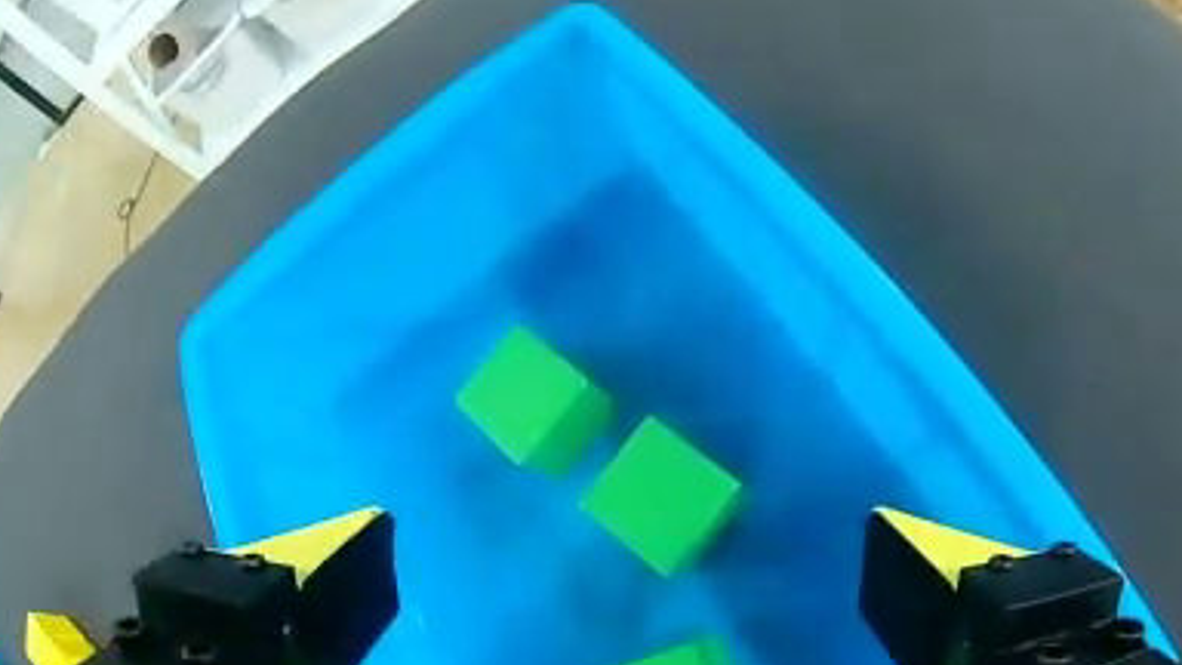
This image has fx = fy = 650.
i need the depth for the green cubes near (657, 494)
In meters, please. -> It's 0.153 meters away.
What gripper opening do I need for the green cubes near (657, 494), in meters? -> Best guess: 0.031 meters.
